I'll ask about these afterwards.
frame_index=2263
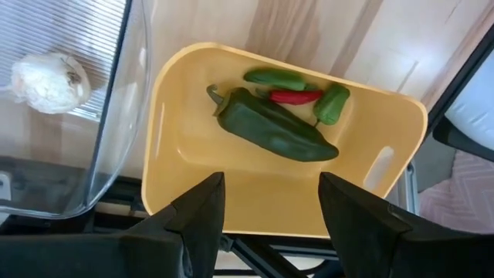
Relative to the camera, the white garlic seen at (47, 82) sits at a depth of 6 inches.
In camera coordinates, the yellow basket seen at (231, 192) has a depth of 10 inches.
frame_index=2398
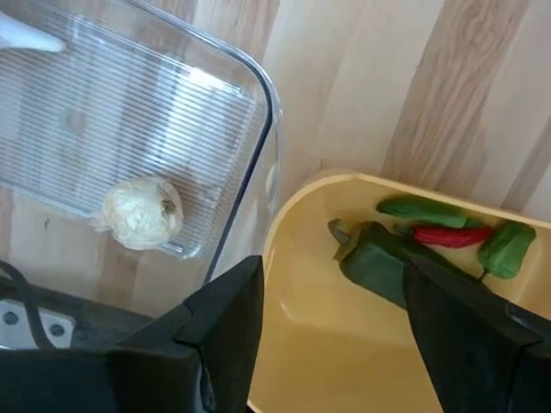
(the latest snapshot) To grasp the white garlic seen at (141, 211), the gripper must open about 2 inches.
